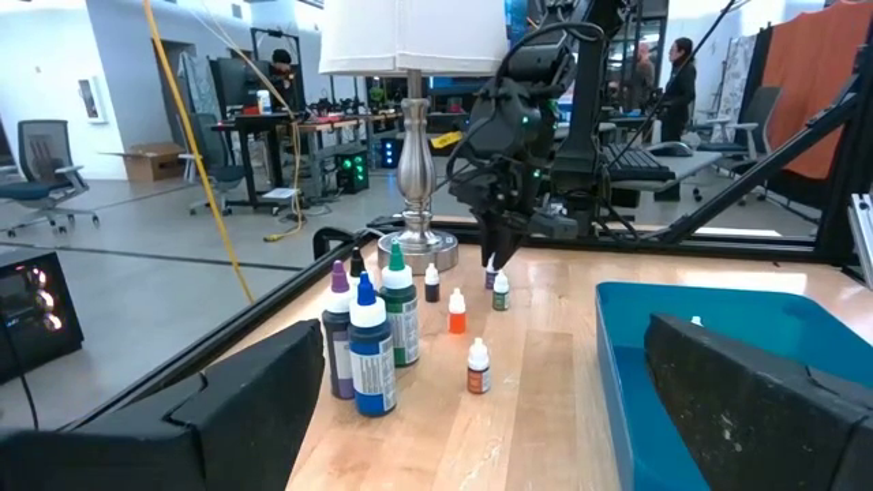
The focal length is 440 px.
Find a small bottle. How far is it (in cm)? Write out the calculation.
Pixel: (478, 362)
Endpoints: (478, 338), (478, 393)
Apparent span = 393 - 338 = 55 px
Real span: about 4.6 cm
Depth = focal length * real span / apparent span = 440 * 4.6 / 55 = 36.8 cm
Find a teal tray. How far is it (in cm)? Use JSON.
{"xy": [778, 321], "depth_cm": 39.0}
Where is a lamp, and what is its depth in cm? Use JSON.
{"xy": [413, 40], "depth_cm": 47.3}
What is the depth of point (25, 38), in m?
4.60
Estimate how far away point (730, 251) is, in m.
0.67
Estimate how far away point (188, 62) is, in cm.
482.7
